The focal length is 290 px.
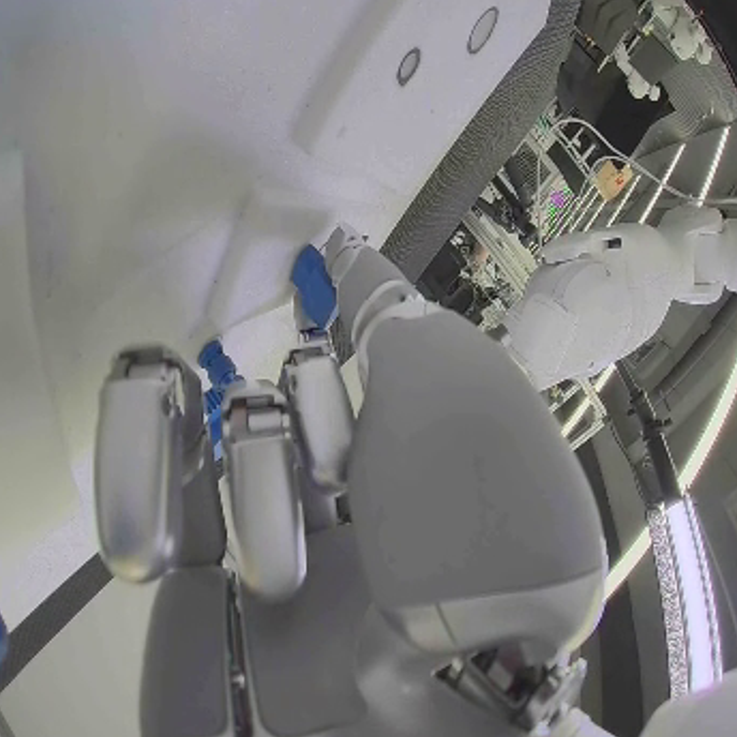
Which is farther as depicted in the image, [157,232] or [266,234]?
[266,234]

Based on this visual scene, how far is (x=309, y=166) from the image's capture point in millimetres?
95

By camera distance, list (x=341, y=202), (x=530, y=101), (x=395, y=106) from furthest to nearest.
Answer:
(x=530, y=101)
(x=341, y=202)
(x=395, y=106)

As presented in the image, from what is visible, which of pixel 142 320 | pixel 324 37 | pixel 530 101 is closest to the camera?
pixel 324 37

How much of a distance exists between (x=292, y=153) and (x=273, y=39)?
0.035 meters

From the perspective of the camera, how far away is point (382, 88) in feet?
0.283

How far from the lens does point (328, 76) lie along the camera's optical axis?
0.069 meters

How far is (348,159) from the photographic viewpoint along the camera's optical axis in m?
0.107

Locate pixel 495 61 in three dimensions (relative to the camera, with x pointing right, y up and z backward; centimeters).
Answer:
(7.5, 14.8, -12.4)

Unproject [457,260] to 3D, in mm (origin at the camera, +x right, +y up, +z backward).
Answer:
(586, 573, -1806)

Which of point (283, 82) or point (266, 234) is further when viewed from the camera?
point (266, 234)

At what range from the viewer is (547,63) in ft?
0.814

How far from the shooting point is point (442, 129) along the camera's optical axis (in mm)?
149

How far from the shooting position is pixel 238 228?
0.297 feet

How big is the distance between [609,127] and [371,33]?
3560 millimetres

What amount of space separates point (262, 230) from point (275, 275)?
2.9 cm

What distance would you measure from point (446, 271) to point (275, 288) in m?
1.864

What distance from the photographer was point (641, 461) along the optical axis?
6.541 feet

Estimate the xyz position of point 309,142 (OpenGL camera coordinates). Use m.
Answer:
(-0.021, 0.061, -0.085)

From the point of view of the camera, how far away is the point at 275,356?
0.707 ft

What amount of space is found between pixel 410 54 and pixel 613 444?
343.9cm

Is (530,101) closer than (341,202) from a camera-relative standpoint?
No

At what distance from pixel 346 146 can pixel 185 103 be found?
6.6 cm
